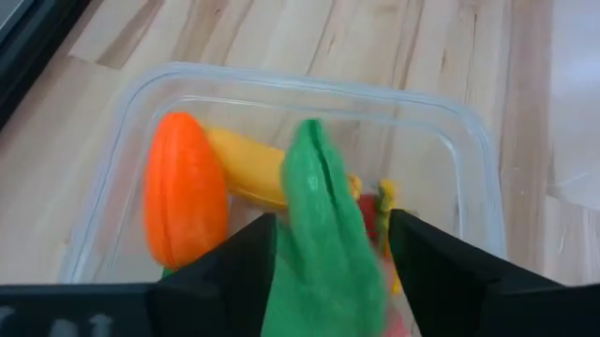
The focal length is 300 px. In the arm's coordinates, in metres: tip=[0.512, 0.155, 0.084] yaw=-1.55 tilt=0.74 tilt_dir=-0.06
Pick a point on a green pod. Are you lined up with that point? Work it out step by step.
Green pod: pixel (322, 215)
Going straight down, the gripper lands at: (327, 229)
Offset right in the image: about -0.002 m
Offset up in the image: about 0.005 m
Image right, in the arm's axes = (cos(yaw), sin(yaw)) = (cos(-1.55), sin(-1.55)) = (0.021, -1.000)
Image up, in the arm's axes = (-sin(yaw), cos(yaw)) = (1.000, 0.021)
Move = offset right * image right + offset up * image up = -0.002 * (0.021, -1.000) + 0.005 * (1.000, 0.021) = (0.005, 0.002) m
Goal = tip + move = (0.512, 0.155) + (0.005, 0.002) = (0.517, 0.157) m
Distance to move = sqrt(0.005^2 + 0.002^2) = 0.005 m
Lined up (within 0.02 m)? 0.005 < 0.02, so yes
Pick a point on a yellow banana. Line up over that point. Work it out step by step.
Yellow banana: pixel (246, 168)
Going straight down, the gripper lands at: (327, 229)
Offset right in the image: about -0.037 m
Offset up in the image: about 0.037 m
Image right, in the arm's axes = (cos(yaw), sin(yaw)) = (cos(-1.55), sin(-1.55)) = (0.021, -1.000)
Image up, in the arm's axes = (-sin(yaw), cos(yaw)) = (1.000, 0.021)
Move = offset right * image right + offset up * image up = -0.037 * (0.021, -1.000) + 0.037 * (1.000, 0.021) = (0.036, 0.038) m
Goal = tip + move = (0.512, 0.155) + (0.036, 0.038) = (0.548, 0.193) m
Distance to move = sqrt(0.036^2 + 0.038^2) = 0.052 m
Lined up before moving (within 0.02 m)? 0.052 >= 0.02, so no
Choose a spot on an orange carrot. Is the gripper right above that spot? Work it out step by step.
Orange carrot: pixel (183, 191)
Going straight down, the gripper lands at: (327, 229)
Offset right in the image: about -0.061 m
Offset up in the image: about 0.017 m
Image right, in the arm's axes = (cos(yaw), sin(yaw)) = (cos(-1.55), sin(-1.55)) = (0.021, -1.000)
Image up, in the arm's axes = (-sin(yaw), cos(yaw)) = (1.000, 0.021)
Move = offset right * image right + offset up * image up = -0.061 * (0.021, -1.000) + 0.017 * (1.000, 0.021) = (0.016, 0.061) m
Goal = tip + move = (0.512, 0.155) + (0.016, 0.061) = (0.528, 0.216) m
Distance to move = sqrt(0.016^2 + 0.061^2) = 0.063 m
Lined up (within 0.02 m)? 0.063 >= 0.02, so no
